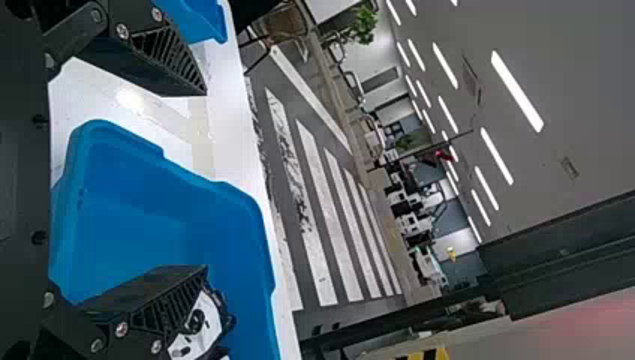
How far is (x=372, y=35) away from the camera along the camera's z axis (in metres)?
8.636

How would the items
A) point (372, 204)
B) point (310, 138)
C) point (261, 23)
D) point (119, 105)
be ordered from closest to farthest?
point (119, 105) → point (261, 23) → point (310, 138) → point (372, 204)

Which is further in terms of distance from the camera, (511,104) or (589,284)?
(511,104)

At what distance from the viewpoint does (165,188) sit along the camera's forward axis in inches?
13.00

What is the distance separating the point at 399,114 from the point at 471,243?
4.678m

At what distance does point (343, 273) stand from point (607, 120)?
2794 mm

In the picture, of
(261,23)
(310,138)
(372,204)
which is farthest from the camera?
(372,204)

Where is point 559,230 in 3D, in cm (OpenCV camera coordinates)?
(105.0, 22.9, 143.0)

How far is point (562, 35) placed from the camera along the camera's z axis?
9.652 ft

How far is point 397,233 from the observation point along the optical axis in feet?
25.026

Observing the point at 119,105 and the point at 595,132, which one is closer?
the point at 119,105

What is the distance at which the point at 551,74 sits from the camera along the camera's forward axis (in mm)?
3355

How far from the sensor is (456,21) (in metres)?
5.339

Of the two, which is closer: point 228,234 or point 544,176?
point 228,234

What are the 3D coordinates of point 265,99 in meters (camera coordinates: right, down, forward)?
(-0.582, -0.808, 3.336)

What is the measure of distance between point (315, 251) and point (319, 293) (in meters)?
0.399

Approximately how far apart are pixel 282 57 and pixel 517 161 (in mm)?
4173

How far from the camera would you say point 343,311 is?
297.8cm

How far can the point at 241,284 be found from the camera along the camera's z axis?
1.255ft

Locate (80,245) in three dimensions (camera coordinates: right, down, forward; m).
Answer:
(-0.202, 0.056, 0.269)

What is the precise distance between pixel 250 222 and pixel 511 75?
190.08 inches

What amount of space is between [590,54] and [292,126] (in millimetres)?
2875

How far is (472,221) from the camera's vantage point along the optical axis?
10.029m
